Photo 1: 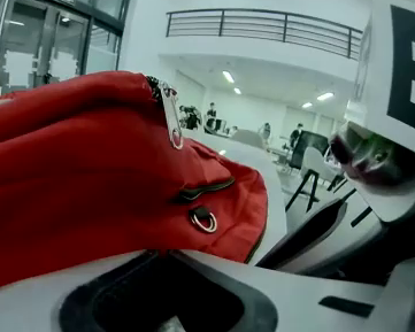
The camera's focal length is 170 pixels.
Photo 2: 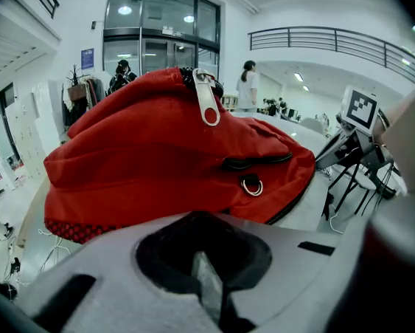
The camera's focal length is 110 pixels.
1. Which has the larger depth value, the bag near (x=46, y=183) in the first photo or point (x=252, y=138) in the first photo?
point (x=252, y=138) in the first photo
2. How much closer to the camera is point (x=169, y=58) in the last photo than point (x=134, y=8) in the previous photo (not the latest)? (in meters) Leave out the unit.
0.74
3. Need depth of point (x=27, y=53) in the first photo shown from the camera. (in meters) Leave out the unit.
1.45
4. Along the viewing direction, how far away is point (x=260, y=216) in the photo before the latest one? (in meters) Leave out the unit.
0.21
